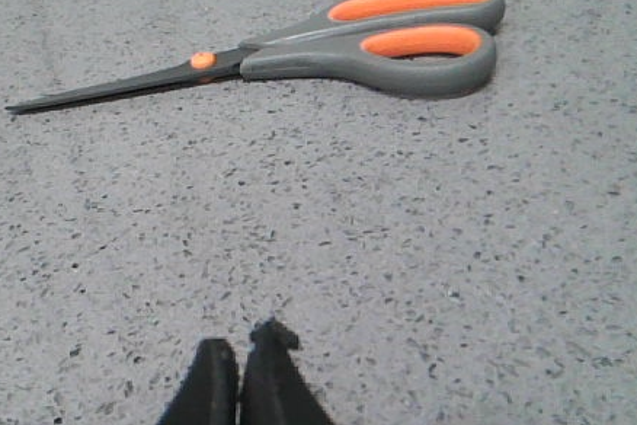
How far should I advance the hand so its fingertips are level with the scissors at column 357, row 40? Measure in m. 0.182
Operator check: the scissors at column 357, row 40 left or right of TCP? right
